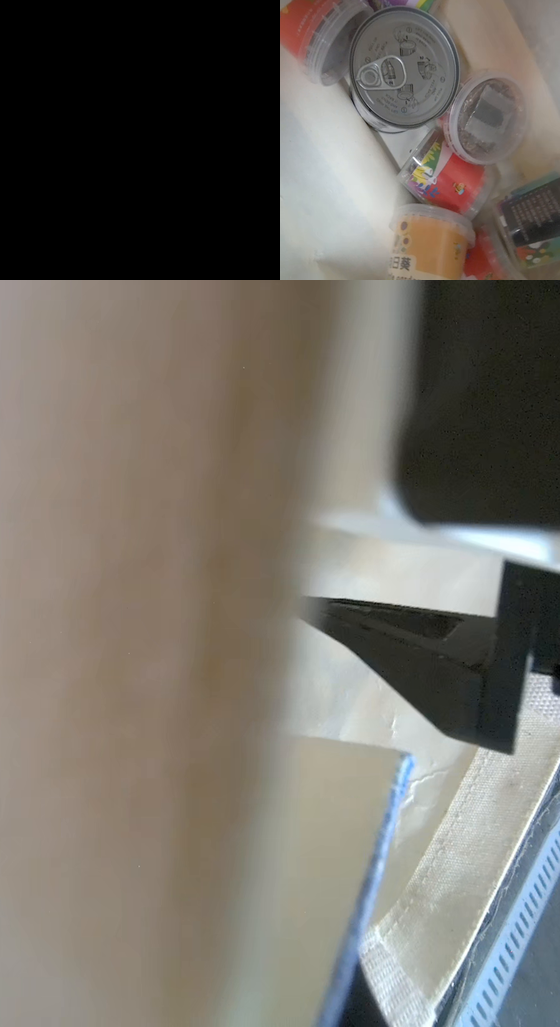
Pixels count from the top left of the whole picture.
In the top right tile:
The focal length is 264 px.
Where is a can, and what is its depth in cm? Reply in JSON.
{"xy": [405, 68], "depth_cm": 18.0}
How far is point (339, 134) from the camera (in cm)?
22.3
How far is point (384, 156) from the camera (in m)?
0.24
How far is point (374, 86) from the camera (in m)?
0.17
